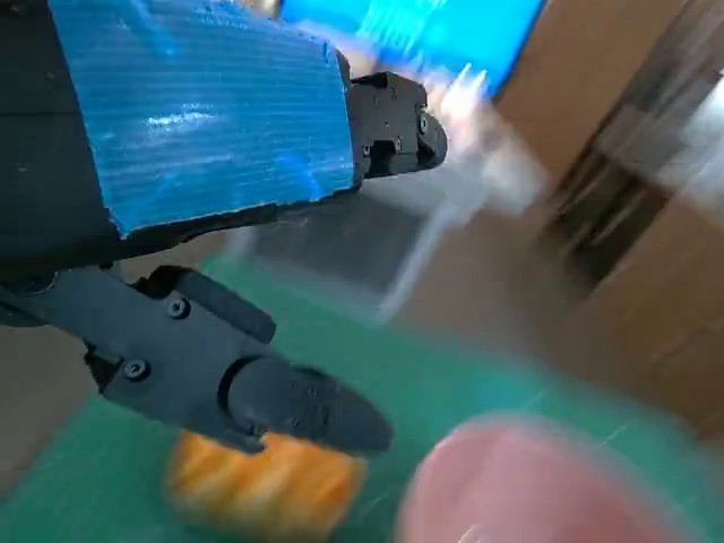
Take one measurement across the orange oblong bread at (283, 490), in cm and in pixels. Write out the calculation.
Actual size ≈ 10.7 cm
Endpoints: (174, 457), (346, 509)
Size in pixels = √((346 - 174)² + (509 - 457)²) = 180 px
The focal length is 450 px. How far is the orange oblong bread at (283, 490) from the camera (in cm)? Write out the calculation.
Depth = focal length × actual size / size in pixels = 450 × 10.7 / 180 = 26.8 cm
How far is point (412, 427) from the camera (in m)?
0.380
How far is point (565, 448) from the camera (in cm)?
29.0
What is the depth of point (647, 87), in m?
2.552
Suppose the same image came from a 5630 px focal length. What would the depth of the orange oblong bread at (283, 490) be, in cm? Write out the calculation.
Depth = focal length × actual size / size in pixels = 5630 × 10.7 / 180 = 334.7 cm
